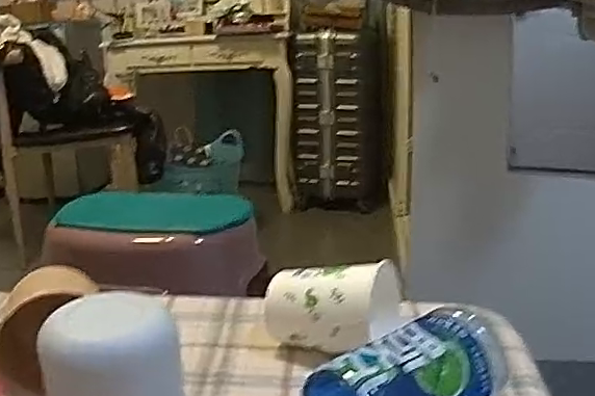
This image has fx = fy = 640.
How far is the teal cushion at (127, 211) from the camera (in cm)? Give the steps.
Physical span ≈ 31.3 cm
Endpoints: (58, 210), (252, 214)
Span in pixels = √((252 − 58)² + (214 − 210)²) = 194 px
Distance = focal length × physical span ÷ span in pixels = 640 × 31.3 ÷ 194 = 103.3 cm
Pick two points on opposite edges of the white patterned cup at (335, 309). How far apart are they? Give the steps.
Physical span ≈ 10.8 cm
Endpoints: (262, 317), (409, 303)
Span in pixels = √((409 − 262)² + (317 − 303)²) = 148 px
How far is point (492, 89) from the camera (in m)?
1.159
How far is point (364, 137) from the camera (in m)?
2.391
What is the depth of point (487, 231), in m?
1.267
